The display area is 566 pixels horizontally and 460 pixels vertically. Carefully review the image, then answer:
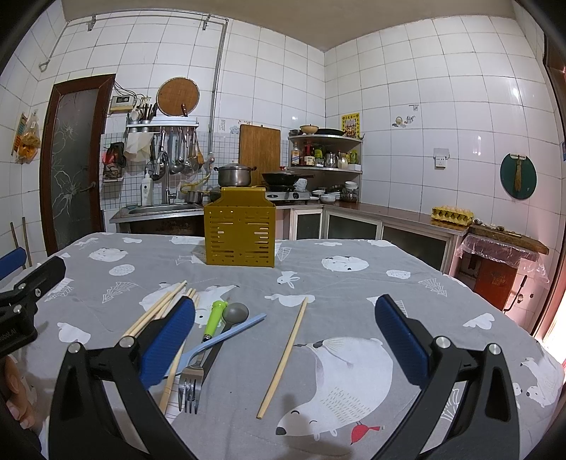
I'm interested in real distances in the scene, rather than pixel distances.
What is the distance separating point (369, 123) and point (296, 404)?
7.439ft

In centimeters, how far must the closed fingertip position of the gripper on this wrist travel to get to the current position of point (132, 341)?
9.1

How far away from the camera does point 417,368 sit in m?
0.058

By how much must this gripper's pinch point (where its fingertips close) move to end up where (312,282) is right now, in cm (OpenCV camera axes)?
(5.3, 5.7, 27.1)

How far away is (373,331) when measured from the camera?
9.93 inches

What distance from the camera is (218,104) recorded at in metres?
1.606

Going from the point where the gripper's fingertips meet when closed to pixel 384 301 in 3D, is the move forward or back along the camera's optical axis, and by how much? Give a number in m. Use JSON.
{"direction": "back", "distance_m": 0.036}

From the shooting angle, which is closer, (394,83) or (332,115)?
(394,83)

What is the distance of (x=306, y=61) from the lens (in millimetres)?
1986

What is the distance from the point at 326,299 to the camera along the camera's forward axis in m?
0.339

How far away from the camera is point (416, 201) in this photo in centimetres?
159.9

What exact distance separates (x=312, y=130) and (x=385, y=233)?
120.8 centimetres

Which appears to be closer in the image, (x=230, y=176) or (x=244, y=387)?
(x=244, y=387)

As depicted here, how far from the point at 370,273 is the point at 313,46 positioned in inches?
112.85

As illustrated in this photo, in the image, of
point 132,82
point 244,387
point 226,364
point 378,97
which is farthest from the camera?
point 378,97

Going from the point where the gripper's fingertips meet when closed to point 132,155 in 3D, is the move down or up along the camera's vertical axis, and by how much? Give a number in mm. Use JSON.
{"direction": "up", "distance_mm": 582}

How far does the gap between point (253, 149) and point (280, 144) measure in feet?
1.074

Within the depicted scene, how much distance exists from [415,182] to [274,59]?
1.863 m

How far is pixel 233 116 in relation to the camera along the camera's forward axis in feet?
5.633

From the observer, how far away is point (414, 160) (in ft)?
5.090

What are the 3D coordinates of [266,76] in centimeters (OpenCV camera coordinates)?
(-17.4, -157.4, 178.7)

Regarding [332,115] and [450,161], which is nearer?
[450,161]

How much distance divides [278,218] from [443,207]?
1229 mm

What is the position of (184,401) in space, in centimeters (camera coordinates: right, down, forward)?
(-8.8, 15.1, 13.5)

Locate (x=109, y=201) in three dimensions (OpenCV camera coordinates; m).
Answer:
(-1.346, -0.241, 1.278)

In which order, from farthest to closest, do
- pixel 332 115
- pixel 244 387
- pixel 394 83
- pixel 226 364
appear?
pixel 332 115
pixel 394 83
pixel 226 364
pixel 244 387

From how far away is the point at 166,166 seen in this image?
1387mm
